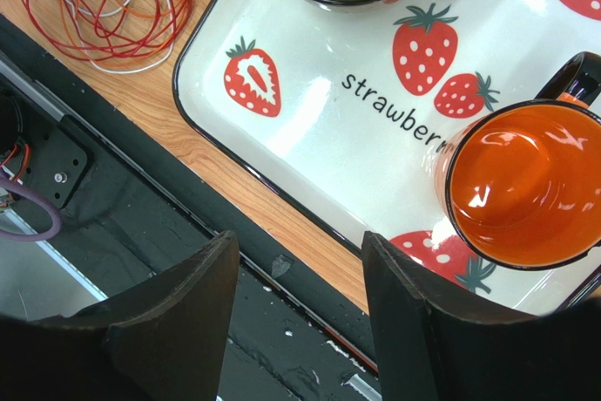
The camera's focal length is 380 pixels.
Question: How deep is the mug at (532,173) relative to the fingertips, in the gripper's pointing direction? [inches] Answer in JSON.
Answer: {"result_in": 3.9}

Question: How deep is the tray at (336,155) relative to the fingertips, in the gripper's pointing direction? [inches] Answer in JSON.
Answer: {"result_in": 5.4}

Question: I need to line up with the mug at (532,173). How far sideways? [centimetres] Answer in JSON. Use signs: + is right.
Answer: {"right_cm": 16.5}

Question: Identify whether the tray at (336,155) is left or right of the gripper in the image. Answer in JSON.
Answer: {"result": "right"}

